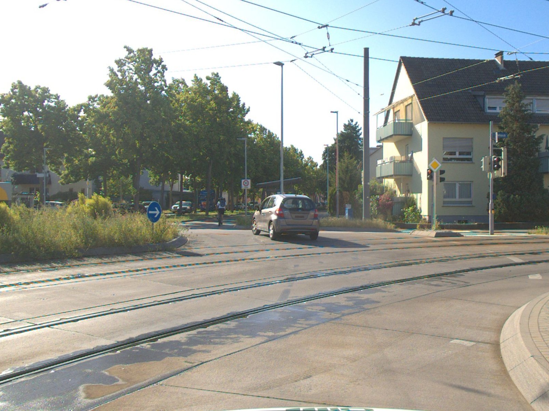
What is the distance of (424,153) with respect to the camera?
36533 mm

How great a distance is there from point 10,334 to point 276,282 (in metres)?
4.85

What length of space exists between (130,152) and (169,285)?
35.7m

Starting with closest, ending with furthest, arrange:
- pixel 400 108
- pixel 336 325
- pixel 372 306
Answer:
1. pixel 336 325
2. pixel 372 306
3. pixel 400 108

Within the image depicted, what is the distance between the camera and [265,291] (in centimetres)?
895

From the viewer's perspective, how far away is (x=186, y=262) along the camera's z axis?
12.8 m

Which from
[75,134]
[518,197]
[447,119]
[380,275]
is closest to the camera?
[380,275]

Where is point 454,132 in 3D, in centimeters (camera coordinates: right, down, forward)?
(1192, -460, 3610)

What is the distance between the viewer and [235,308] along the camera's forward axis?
778 centimetres

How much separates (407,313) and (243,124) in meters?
56.9

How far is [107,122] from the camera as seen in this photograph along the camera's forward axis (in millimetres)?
42991

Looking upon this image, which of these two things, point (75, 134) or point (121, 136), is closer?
point (121, 136)

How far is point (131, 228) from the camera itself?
15.6m

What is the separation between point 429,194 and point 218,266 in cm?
2643

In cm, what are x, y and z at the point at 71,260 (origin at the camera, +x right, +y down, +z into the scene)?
(-478, 123, 1330)

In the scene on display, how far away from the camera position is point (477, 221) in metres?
36.3

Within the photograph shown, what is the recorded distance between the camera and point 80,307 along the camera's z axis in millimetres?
7855

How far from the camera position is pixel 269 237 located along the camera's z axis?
782 inches

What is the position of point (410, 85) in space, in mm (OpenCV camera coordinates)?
(9799, -8259, 39587)

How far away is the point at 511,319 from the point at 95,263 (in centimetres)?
902

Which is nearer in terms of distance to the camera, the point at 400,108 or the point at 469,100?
the point at 469,100

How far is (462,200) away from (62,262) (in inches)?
1152

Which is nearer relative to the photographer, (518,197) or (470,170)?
(518,197)
